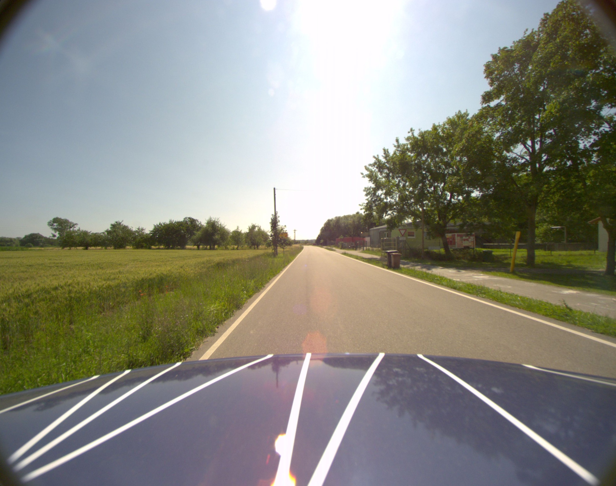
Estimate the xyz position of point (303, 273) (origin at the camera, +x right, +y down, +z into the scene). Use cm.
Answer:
(-32, 160, 1219)

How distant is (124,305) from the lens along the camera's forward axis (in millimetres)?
5133

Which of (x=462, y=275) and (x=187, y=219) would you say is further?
(x=187, y=219)

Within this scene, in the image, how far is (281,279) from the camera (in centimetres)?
1029

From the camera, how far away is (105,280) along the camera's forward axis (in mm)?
6900

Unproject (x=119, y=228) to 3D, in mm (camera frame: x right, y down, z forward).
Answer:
(-50312, -4480, 57469)

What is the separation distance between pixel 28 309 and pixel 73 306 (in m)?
0.55

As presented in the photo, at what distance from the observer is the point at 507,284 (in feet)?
26.4

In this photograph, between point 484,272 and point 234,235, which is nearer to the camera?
point 484,272

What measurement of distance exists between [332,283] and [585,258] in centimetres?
2271

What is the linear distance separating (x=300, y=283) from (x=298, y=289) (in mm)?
1003

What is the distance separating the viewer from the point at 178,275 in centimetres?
769

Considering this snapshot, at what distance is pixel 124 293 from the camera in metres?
5.42

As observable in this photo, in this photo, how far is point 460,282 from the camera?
28.4ft

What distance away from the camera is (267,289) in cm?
815

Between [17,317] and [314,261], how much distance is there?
677 inches

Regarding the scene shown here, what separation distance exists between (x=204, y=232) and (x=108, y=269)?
43675mm

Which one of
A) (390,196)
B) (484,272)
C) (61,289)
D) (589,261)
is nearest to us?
(61,289)

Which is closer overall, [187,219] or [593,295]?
[593,295]

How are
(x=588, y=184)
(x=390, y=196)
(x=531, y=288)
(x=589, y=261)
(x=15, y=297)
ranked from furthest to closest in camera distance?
(x=390, y=196) → (x=589, y=261) → (x=588, y=184) → (x=531, y=288) → (x=15, y=297)

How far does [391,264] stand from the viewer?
12.3 meters

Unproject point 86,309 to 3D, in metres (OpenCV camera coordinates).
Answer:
(-4.69, 1.35, 4.57)

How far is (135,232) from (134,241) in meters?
6.53
